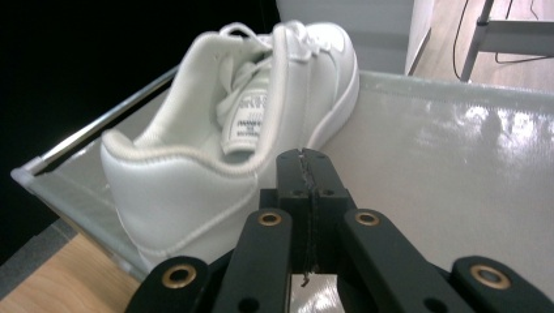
1. Is the camera closer to the spot at pixel (459, 148) than to the spot at pixel (369, 61)? Answer yes or no.
yes
2. Could you tell me how far apart the top shelf at (450, 149) and the spot at pixel (63, 115) really are? Measure in meters. Number only.
1.13
3. Which is the closer of the two, the top shelf at (450, 149) or the spot at pixel (529, 67)?
top shelf at (450, 149)
4. Tell me the distance between the spot at pixel (437, 74) and the spot at pixel (295, 181). Measure in meters. Number only.
1.94
